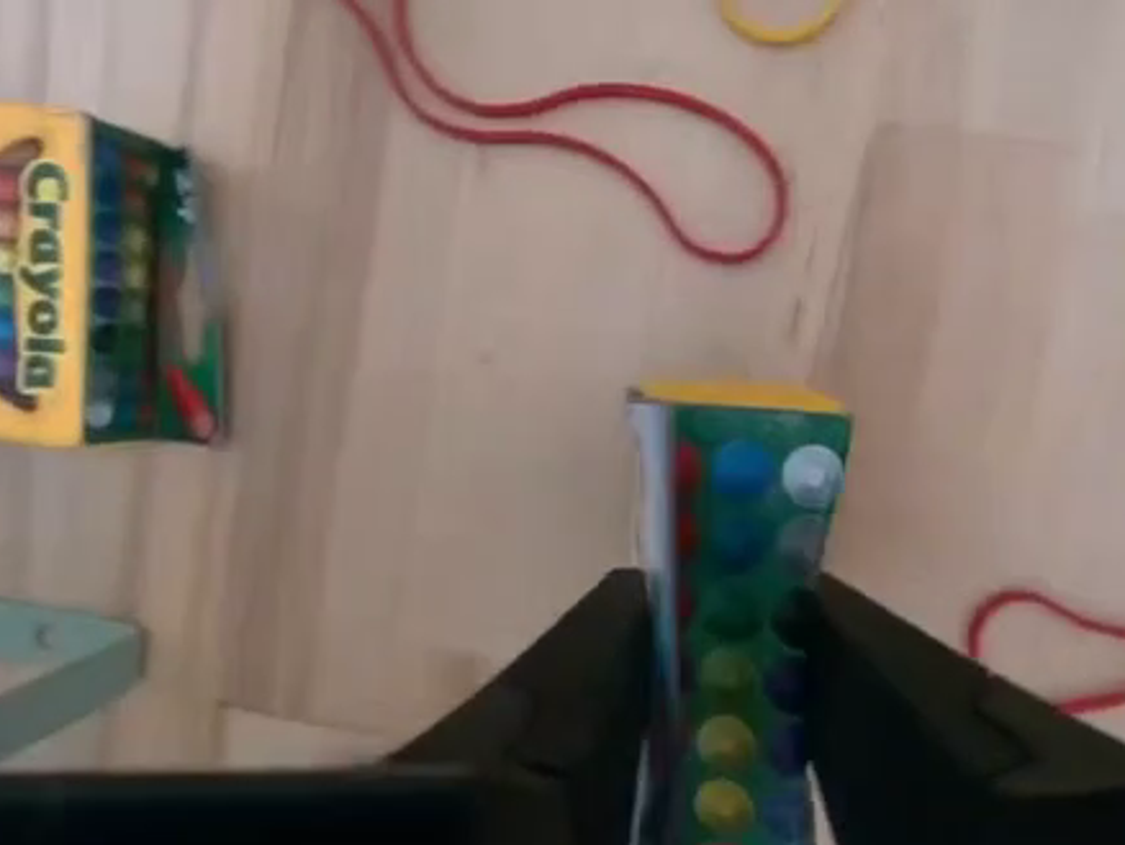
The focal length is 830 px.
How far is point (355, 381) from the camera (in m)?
0.20
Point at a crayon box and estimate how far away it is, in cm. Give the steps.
Position in the image: (14, 268)
Opposite edges: (20, 104), (20, 440)
Size in the image = 440 - 104 = 336 px
Physical size ≈ 7.2 cm
Depth = focal length * physical size / size in the image = 830 * 7.2 / 336 = 17.8 cm
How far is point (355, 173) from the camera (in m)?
0.20
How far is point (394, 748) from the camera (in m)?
0.21
